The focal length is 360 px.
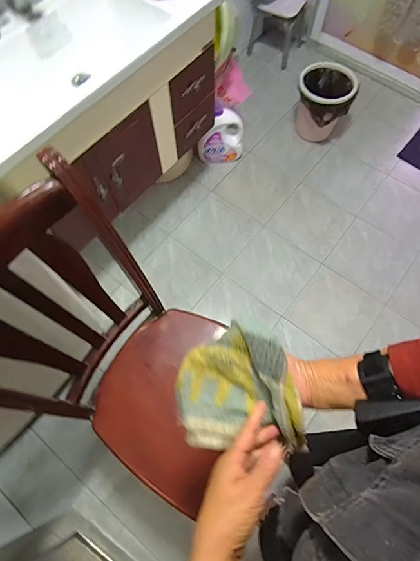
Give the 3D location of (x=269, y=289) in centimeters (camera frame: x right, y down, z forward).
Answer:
(25.1, 3.7, 151.6)

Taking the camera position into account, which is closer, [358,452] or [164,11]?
[358,452]

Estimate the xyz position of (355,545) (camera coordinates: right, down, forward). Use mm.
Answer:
(94, 172, 233)

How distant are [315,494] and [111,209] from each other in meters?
1.046

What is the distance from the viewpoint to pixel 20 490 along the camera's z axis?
1.232 m

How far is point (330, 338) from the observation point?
142.1 centimetres

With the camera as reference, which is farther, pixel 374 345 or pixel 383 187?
pixel 383 187

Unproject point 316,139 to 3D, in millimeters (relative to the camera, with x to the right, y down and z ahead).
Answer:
(523, -691, 1767)

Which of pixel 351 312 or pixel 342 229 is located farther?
pixel 342 229

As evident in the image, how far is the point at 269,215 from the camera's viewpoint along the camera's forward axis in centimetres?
167.8

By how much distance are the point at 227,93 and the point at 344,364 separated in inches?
60.88

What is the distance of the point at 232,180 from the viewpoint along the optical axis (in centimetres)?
174.1

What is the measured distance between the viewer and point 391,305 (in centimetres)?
162.0

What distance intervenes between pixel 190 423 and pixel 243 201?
1.388 metres

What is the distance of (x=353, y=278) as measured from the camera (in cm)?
154.1

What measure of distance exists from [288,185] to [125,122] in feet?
3.023

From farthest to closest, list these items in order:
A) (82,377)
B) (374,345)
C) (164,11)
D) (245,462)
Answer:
(374,345)
(164,11)
(82,377)
(245,462)

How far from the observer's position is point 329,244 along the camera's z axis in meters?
1.591

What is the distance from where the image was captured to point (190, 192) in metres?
1.694

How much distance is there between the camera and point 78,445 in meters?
1.257

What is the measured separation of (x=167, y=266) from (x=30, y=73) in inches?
32.16

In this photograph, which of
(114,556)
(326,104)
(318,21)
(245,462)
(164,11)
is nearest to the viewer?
(245,462)

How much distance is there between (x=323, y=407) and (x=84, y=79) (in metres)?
1.120
